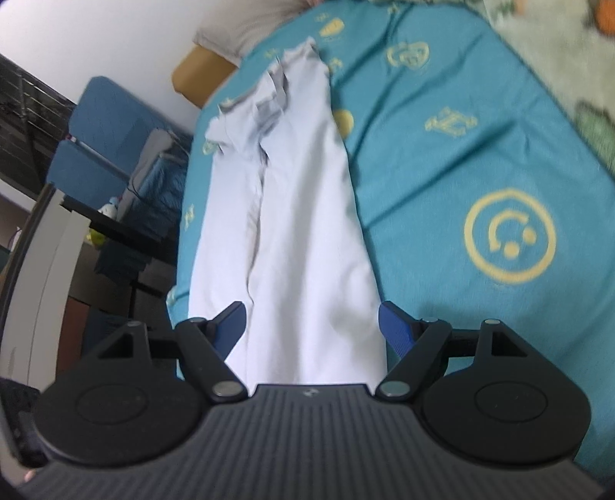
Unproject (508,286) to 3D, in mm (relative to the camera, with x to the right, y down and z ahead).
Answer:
(134, 34, 159)

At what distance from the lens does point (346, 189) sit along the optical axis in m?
0.27

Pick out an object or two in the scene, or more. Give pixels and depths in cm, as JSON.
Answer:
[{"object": "teal sheet", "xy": [480, 135], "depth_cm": 21.0}, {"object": "dark desk", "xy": [111, 227], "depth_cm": 74.8}, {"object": "blue chair", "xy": [104, 127], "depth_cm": 104.6}]

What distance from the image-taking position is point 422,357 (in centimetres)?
6.7

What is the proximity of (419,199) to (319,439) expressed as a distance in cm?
22.4

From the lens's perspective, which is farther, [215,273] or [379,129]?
[215,273]

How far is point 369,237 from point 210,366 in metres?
0.20

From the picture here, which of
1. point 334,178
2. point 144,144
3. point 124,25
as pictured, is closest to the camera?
point 334,178

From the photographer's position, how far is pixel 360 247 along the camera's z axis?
0.762 ft

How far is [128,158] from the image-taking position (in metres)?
1.20

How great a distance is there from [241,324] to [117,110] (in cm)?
141.8

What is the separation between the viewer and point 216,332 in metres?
0.10

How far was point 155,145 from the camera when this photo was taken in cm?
106.2

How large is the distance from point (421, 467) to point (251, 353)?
0.20 metres

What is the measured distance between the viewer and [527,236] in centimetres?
16.3

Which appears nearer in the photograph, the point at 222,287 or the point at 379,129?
the point at 379,129

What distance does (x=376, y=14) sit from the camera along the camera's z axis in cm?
46.6

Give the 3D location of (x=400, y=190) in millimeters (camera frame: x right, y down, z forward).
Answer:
(79, -41, 245)
